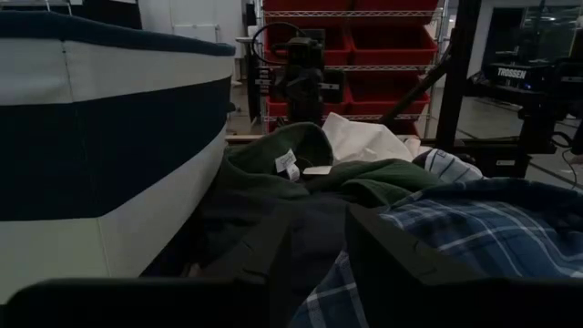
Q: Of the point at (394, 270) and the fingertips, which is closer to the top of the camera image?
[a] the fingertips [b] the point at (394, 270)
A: a
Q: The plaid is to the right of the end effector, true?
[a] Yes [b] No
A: a
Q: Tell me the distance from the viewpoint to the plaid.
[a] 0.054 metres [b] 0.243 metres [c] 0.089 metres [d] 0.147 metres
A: d
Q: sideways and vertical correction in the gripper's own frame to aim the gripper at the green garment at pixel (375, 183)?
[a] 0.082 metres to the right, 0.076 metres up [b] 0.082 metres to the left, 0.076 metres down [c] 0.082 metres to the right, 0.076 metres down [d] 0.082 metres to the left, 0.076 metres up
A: c
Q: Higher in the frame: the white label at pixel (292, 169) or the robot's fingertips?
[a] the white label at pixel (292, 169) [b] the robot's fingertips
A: a
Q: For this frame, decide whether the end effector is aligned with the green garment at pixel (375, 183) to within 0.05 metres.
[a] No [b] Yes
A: a
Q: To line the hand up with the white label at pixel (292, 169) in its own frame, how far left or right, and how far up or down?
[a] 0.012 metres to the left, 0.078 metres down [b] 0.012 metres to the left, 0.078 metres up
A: a
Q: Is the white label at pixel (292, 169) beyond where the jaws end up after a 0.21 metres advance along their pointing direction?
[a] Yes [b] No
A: a
